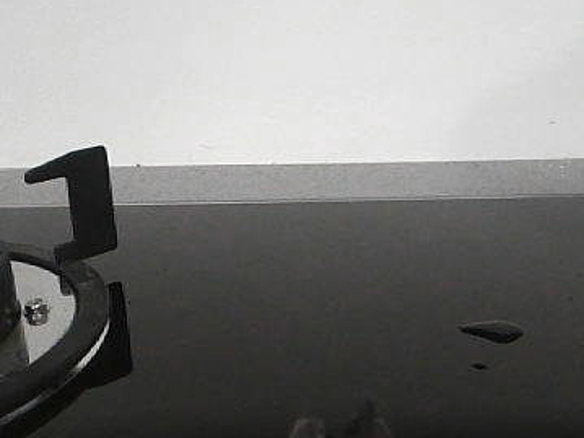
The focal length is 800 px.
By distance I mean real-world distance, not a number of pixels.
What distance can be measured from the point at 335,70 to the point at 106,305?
0.27 m

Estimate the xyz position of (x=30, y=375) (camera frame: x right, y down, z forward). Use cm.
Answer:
(-9.5, 5.7, 29.5)

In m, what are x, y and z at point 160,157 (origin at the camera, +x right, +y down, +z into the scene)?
(-0.092, -0.043, 0.571)

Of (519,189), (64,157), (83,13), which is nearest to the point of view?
(64,157)

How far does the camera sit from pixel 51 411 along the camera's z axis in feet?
0.93

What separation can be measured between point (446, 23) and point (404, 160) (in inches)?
3.85

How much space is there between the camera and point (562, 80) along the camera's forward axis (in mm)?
547

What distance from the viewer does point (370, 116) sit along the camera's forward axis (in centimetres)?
55.8

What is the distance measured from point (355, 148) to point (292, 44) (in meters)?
0.09

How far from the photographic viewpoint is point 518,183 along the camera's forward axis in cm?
51.3

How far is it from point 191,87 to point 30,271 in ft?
0.71

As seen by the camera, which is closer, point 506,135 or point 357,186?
point 357,186

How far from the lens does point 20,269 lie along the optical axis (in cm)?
37.8

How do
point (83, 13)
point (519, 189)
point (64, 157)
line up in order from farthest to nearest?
1. point (83, 13)
2. point (519, 189)
3. point (64, 157)

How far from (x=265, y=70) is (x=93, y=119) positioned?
0.405ft

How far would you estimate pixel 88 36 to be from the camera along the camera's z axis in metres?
0.54

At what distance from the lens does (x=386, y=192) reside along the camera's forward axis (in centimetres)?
50.3

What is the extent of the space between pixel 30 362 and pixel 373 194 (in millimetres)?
254

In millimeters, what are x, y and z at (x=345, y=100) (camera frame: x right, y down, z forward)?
(37, -82, 555)

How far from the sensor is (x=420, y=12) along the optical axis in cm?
53.3

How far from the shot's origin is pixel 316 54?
1.785ft

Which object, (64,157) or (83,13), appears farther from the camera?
(83,13)

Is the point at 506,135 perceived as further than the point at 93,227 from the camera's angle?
Yes
